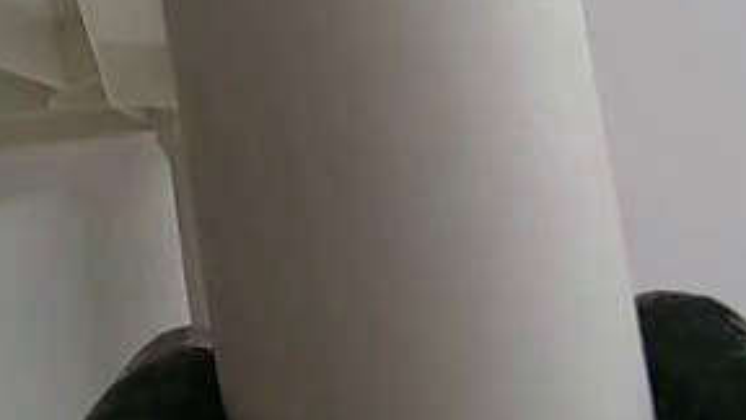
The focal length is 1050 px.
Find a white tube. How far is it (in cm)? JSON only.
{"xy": [413, 239], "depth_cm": 6.9}
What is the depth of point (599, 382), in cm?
7.1
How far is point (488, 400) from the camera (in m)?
0.068
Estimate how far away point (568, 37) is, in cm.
7.6
